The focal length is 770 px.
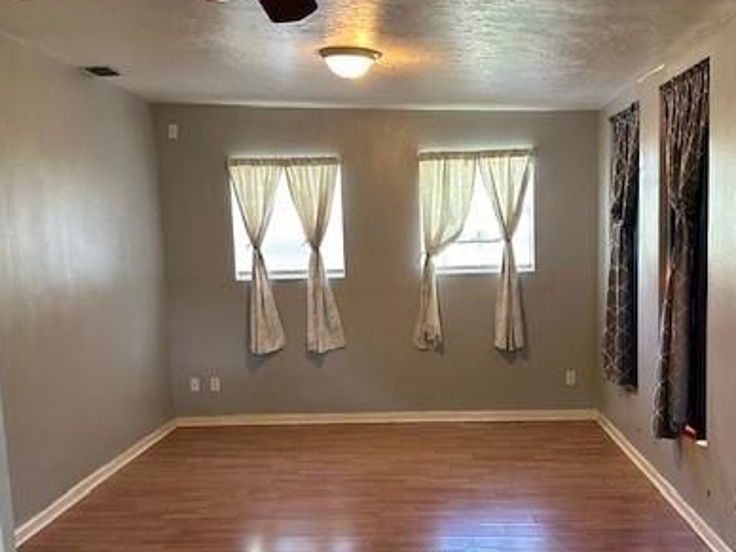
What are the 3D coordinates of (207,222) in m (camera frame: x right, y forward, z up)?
(-1.28, 6.18, 0.41)

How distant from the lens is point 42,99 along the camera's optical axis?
4.24 metres

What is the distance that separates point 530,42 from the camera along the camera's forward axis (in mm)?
3977

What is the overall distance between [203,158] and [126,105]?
796 millimetres

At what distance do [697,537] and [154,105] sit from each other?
15.7 ft

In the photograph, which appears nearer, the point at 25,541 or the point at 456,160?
the point at 25,541

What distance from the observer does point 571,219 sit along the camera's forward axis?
20.0ft

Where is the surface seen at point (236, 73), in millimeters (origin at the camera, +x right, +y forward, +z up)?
(-795, 4757, 1216)

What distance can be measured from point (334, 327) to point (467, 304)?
1080 millimetres

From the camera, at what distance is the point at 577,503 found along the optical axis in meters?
4.11

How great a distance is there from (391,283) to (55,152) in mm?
2749

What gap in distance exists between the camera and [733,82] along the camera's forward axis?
3.33 m

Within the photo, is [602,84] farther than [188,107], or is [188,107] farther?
[188,107]

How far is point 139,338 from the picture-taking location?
5552 mm

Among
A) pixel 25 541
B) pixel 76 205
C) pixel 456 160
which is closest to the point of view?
pixel 25 541

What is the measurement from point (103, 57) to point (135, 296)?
179 cm

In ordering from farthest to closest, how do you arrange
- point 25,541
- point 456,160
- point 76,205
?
point 456,160 → point 76,205 → point 25,541

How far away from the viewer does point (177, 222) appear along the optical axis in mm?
6179

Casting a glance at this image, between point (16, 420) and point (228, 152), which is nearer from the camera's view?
point (16, 420)

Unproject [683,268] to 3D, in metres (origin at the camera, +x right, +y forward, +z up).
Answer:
(1.55, 3.77, 0.03)

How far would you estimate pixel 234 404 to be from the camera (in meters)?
6.25

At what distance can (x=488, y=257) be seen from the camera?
20.2ft

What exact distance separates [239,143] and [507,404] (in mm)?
2981
